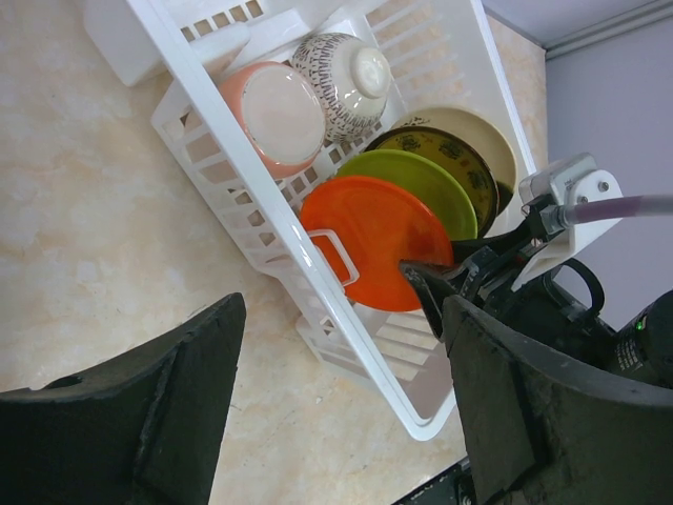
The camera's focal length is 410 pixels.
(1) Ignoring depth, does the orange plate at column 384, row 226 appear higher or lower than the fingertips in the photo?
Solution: higher
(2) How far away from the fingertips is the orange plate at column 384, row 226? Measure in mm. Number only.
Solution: 223
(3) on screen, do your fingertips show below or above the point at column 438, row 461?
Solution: above
